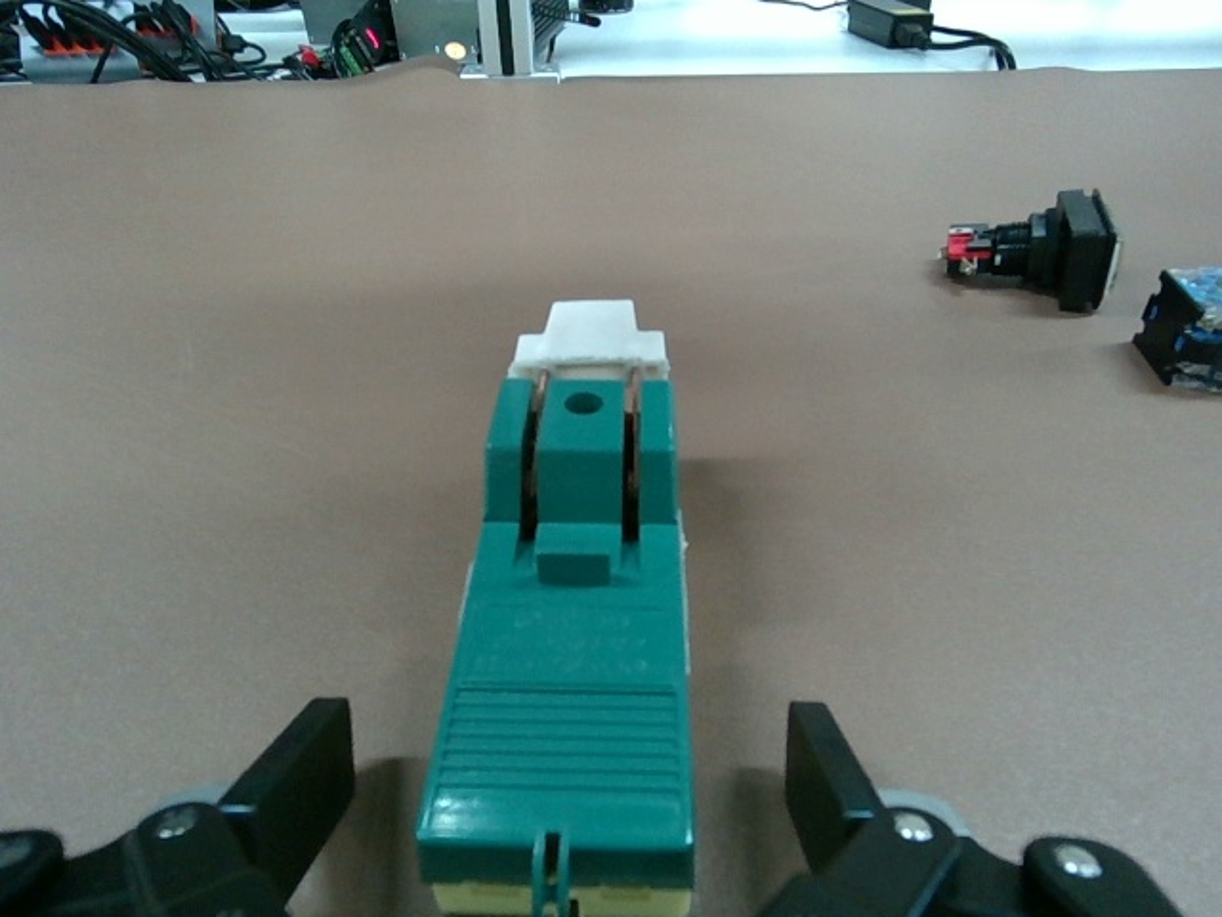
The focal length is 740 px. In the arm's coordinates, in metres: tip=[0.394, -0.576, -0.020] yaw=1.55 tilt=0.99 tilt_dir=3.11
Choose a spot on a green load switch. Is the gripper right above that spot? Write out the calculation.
Green load switch: pixel (571, 669)
Where the gripper would land: (570, 746)
Error right in the picture ≈ 0.002 m
Error up in the picture ≈ -0.008 m (measured parallel to the ground, though from here the point appears above the landing spot)
Picture right, in the arm's axes = (cos(yaw), sin(yaw)) = (cos(1.55), sin(1.55)) = (0.021, 1.000)
Picture up, in the arm's axes = (-sin(yaw), cos(yaw)) = (-1.000, 0.021)
Move = error right * picture right + error up * picture up = 0.002 * (0.021, 1.000) + (-0.008) * (-1.000, 0.021) = (0.008, 0.002) m
Target = tip + move = (0.394, -0.576) + (0.008, 0.002) = (0.402, -0.574) m
Length of the move = sqrt(0.008^2 + 0.002^2) = 0.008 m
Lined up (within 0.02 m)? 0.008 < 0.02, so yes
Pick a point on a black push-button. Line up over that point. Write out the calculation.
Black push-button: pixel (1039, 251)
Where the gripper would land: (570, 746)
Error right in the picture ≈ 0.187 m
Error up in the picture ≈ 0.201 m
Picture right, in the arm's axes = (cos(yaw), sin(yaw)) = (cos(1.55), sin(1.55)) = (0.021, 1.000)
Picture up, in the arm's axes = (-sin(yaw), cos(yaw)) = (-1.000, 0.021)
Move = error right * picture right + error up * picture up = 0.187 * (0.021, 1.000) + 0.201 * (-1.000, 0.021) = (-0.197, 0.191) m
Target = tip + move = (0.394, -0.576) + (-0.197, 0.191) = (0.197, -0.385) m
Length of the move = sqrt((-0.197)^2 + 0.191^2) = 0.274 m
Lined up before moving (within 0.02 m)? 0.274 >= 0.02, so no
